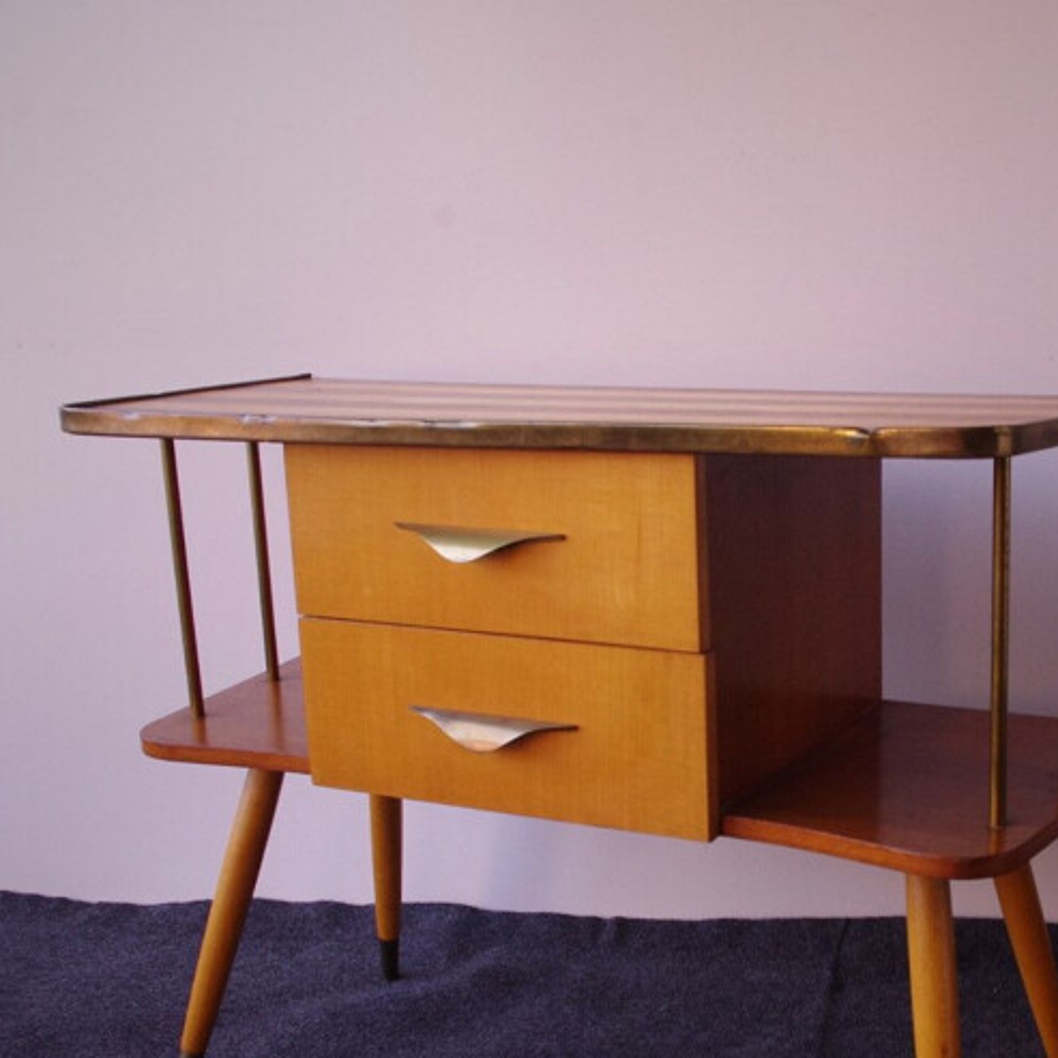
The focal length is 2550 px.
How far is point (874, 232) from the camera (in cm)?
228.8
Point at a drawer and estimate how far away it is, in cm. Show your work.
Location: (498, 539)
Edge pixels: (292, 522), (700, 561)
Size in the image = √((700 − 292)² + (561 − 522)²) = 410 px
Physical size ≈ 29.0 cm
Depth = focal length × physical size / size in the image = 2550 × 29.0 / 410 = 180.4 cm
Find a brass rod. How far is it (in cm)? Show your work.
Location: (998, 640)
Edge pixels: (998, 829), (1003, 456)
Size in the image = √((1003 − 998)² + (829 − 456)²) = 373 px
Physical size ≈ 25.1 cm
Depth = focal length × physical size / size in the image = 2550 × 25.1 / 373 = 171.6 cm
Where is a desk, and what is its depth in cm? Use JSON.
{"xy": [644, 651], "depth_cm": 177.2}
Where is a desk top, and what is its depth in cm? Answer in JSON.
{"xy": [619, 417], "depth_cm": 178.6}
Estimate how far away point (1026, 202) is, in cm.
225.0
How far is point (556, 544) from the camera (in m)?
1.782
